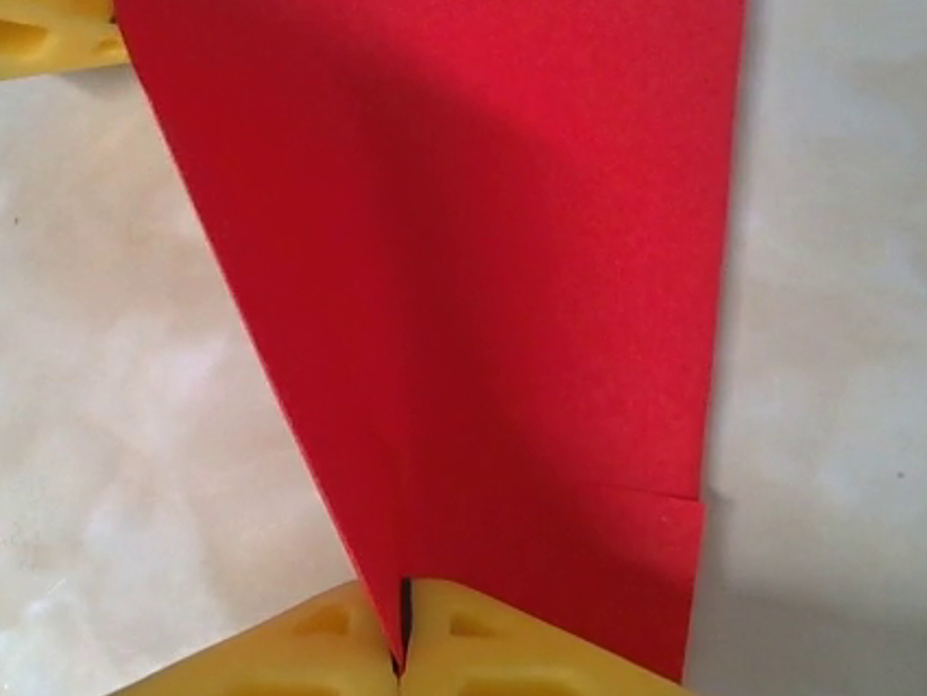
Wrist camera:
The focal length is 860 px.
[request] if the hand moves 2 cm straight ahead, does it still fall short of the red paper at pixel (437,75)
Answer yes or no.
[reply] Yes.
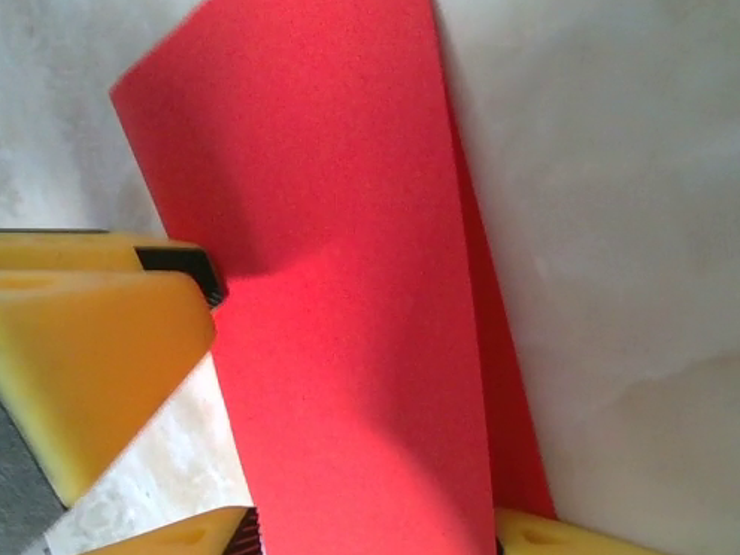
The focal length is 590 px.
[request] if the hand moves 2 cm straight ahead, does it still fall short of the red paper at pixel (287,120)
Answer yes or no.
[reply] Yes.
